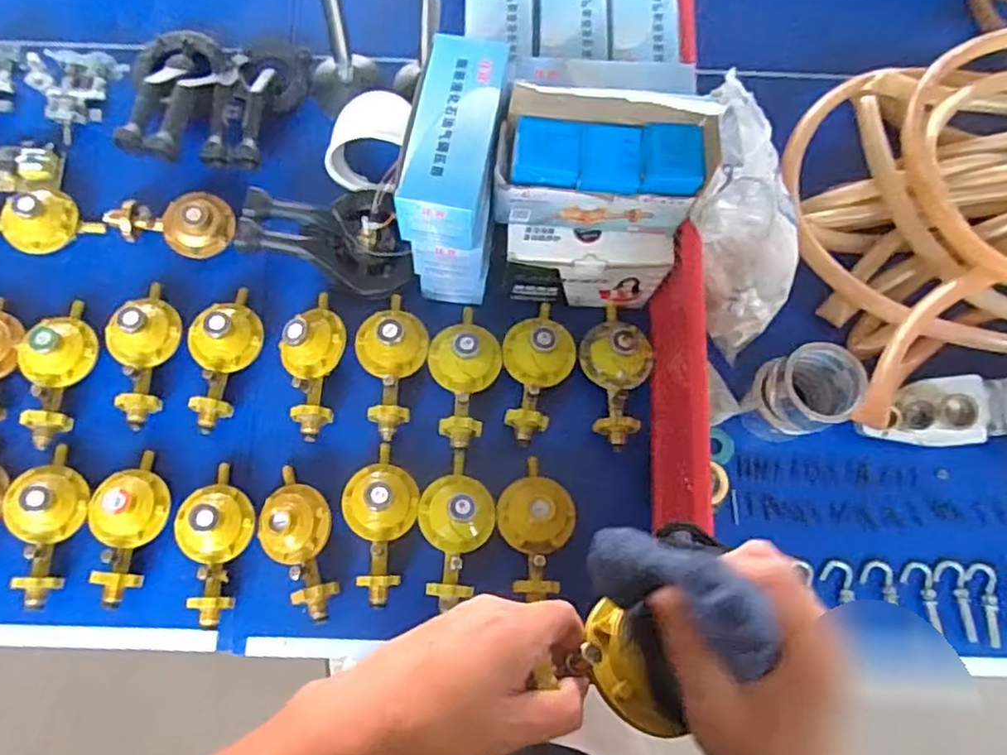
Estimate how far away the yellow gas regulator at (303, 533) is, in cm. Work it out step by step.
Edge pixels: (289, 465), (302, 606)
True size ≈ 15.1 cm
Size in pixels = √((302 − 289)² + (606 − 465)²) = 142 px
Focal length ≈ 660 px
Depth = focal length × true size ÷ size in pixels = 660 × 15.1 ÷ 142 = 70.2 cm
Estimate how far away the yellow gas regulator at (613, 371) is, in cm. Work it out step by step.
Edge pixels: (607, 307), (634, 433)
True size ≈ 14.7 cm
Size in pixels = √((634 − 607)² + (433 − 307)²) = 129 px
Depth = focal length × true size ÷ size in pixels = 660 × 14.7 ÷ 129 = 75.2 cm
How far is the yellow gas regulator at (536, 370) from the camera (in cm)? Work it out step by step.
Edge pixels: (545, 303), (523, 444)
True size ≈ 16.2 cm
Size in pixels = √((545 − 523)² + (444 − 303)²) = 143 px
Depth = focal length × true size ÷ size in pixels = 660 × 16.2 ÷ 143 = 74.8 cm
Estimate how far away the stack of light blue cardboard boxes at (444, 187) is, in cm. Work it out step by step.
Edge pixels: (463, 36), (435, 301)
True size ≈ 28.4 cm
Size in pixels = √((463 − 435)² + (301 − 36)²) = 266 px
Depth = focal length × true size ÷ size in pixels = 660 × 28.4 ÷ 266 = 70.5 cm
